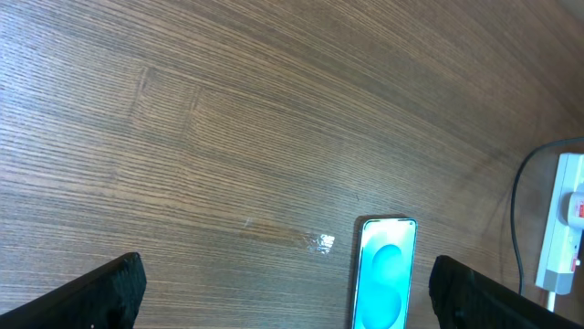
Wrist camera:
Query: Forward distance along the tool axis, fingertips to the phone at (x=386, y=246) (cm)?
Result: 16.1 centimetres
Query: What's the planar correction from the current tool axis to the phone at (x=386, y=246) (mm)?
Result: 95 millimetres right, 132 millimetres down
